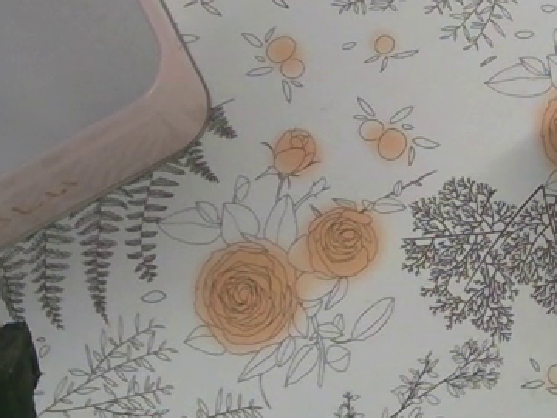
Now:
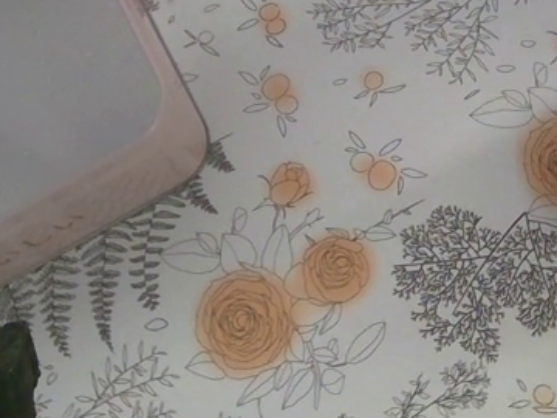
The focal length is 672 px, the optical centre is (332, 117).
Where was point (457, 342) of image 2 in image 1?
[468, 320]
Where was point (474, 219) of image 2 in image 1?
[488, 191]
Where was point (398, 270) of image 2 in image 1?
[408, 243]
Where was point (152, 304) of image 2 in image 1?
[149, 275]
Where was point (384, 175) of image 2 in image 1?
[394, 144]
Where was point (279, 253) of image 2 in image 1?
[283, 224]
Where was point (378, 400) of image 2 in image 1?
[385, 378]
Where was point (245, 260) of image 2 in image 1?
[247, 231]
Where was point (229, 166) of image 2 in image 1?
[231, 132]
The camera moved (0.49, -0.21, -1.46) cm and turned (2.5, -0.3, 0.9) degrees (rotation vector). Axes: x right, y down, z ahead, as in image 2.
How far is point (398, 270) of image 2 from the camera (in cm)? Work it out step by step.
Match in image 1: (408, 243)
Lens distortion: small
Without the rotation = (408, 243) rotated by (-2.5, 0.3, -0.9) degrees = (415, 272)
Parallax in x = 415 - 398 = 17 px
Pixels from centre = 415 - 332 = 83 px
Depth = (focal length * move right - pixels from centre * move ahead) / parallax = (672 * 0.49 - 83 * (-1.46)) / 17 = (329.28 - (-121.18)) / 17 = 450.46 / 17 = 26.5 cm
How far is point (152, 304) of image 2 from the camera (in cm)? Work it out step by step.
Match in image 1: (149, 275)
Lens distortion: small
Without the rotation = (149, 275) rotated by (-2.5, 0.3, -0.9) degrees = (153, 309)
Parallax in y = 309 - 304 = 5 px, too small to triangulate
Depth by eye ~ 27.1 cm
